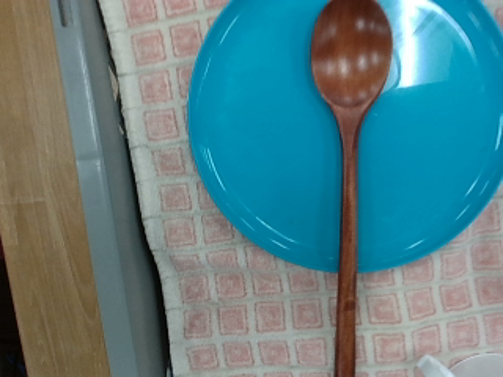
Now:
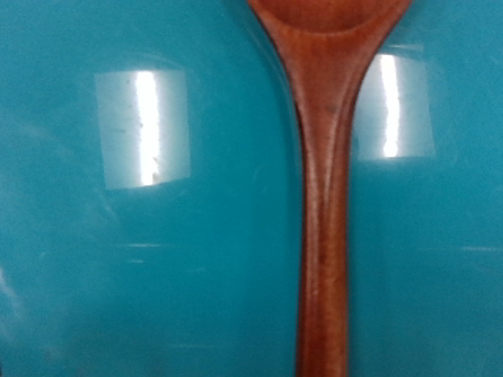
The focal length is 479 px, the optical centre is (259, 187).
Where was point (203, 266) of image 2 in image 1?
[300, 182]
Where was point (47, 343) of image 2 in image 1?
[250, 207]
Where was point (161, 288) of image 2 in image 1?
[286, 189]
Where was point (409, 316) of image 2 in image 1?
[369, 196]
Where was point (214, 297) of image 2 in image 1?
[304, 192]
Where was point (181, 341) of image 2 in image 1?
[294, 206]
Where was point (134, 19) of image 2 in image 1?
[274, 97]
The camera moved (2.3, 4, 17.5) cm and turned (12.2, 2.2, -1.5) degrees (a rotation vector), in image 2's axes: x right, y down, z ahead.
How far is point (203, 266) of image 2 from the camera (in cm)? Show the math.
In image 1: (300, 182)
Lens distortion: small
Corrected for the turn = (300, 182) rotated by (-12.2, -2.2, 1.5) degrees = (281, 286)
Shift in x = 281 − 203 = 78 px
Pixels from centre = 281 − 259 = 22 px
Depth = (focal length × move right − pixels from centre × move ahead) ÷ shift = (479 × 2.3 − 22 × 17.5) ÷ 78 = (1101.7 − 385) ÷ 78 = 716.7 ÷ 78 = 9.2 cm
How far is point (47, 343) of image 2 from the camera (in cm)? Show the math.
In image 1: (250, 207)
Lens distortion: small
Corrected for the turn = (250, 207) rotated by (-12.2, -2.2, 1.5) degrees = (229, 311)
Shift in x = 229 − 47 = 182 px
Pixels from centre = 229 − 259 = -30 px
Depth = (focal length × move right − pixels from centre × move ahead) ÷ shift = (479 × 2.3 − (-30) × 17.5) ÷ 182 = (1101.7 − (-525)) ÷ 182 = 1626.7 ÷ 182 = 8.9 cm
